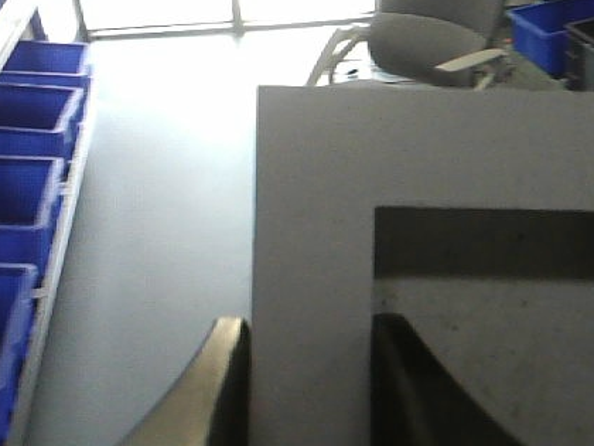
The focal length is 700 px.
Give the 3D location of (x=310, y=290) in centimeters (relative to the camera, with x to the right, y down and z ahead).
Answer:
(0.2, 1.1, 11.0)

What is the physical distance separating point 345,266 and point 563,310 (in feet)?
0.121

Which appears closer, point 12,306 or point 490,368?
point 490,368

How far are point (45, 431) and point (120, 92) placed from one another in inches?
77.38

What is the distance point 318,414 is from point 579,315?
4.5cm

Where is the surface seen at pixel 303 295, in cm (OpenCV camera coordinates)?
(0.1, 1.1, 11.0)

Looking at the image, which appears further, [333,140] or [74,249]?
[74,249]

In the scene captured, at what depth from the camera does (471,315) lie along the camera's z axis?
117 mm

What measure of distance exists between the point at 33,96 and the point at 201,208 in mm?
626

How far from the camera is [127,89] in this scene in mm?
3221

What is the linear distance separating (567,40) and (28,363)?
191.5 centimetres

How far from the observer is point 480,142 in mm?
112

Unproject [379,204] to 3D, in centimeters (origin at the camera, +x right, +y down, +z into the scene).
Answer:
(1.3, -0.3, 11.0)

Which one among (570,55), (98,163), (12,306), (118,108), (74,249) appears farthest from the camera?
(118,108)

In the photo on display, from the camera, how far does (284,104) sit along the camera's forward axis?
0.110 meters

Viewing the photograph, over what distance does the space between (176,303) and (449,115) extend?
1828mm

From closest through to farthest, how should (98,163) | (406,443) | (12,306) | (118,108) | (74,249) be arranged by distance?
(406,443)
(12,306)
(74,249)
(98,163)
(118,108)

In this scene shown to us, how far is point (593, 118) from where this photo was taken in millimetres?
112

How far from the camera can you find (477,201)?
110mm

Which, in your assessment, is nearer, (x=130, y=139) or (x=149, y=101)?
(x=130, y=139)

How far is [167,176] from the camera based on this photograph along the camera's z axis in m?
2.502

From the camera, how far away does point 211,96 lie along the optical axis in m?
3.105

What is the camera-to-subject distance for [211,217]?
2.251 metres
